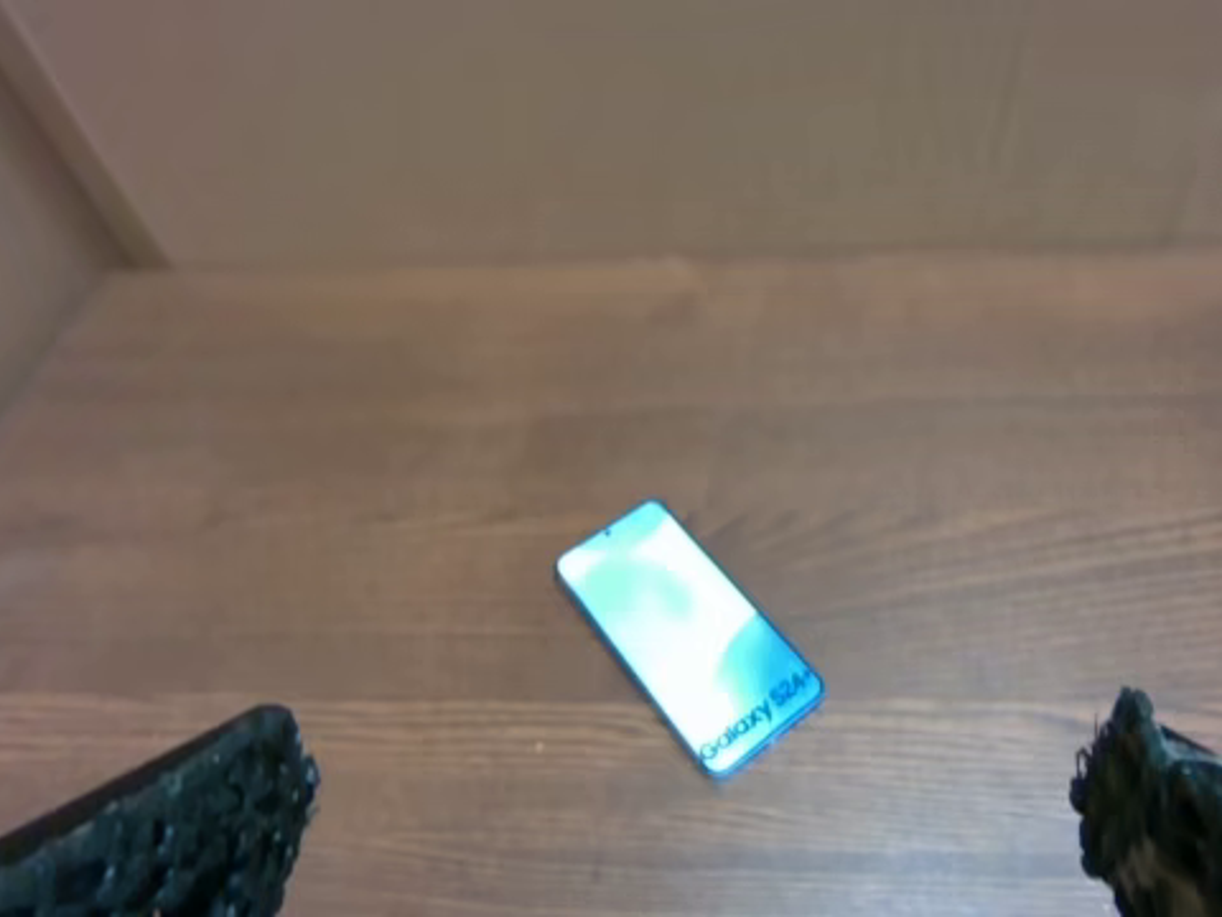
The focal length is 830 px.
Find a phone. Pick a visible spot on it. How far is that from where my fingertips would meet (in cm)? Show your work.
Where the fingertips would meet: at (702, 752), depth ≈ 9.5 cm
Phone: at (734, 686), depth ≈ 42.3 cm
Forward = object depth - fingertip depth = 42.3 - 9.5 = 32.8 cm
Right of the fingertips ≈ 1.3 cm
Down from the fingertips ≈ 8.2 cm
Total distance = √(forward² + right² + down²) = √(32.8² + 1.3² + 8.2²) = 33.8 cm
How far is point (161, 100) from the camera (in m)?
0.58
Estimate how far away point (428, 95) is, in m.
0.57
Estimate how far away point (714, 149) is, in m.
0.60
